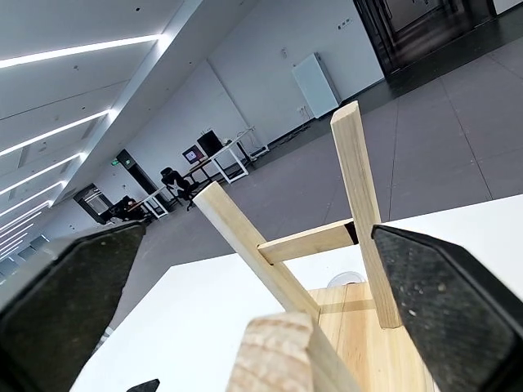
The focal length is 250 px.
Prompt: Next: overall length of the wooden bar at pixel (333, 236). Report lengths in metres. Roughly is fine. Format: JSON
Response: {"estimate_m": 0.09}

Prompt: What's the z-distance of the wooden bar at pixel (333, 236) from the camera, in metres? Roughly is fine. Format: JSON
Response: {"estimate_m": 0.23}

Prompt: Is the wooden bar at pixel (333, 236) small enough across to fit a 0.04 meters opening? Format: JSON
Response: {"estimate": true}

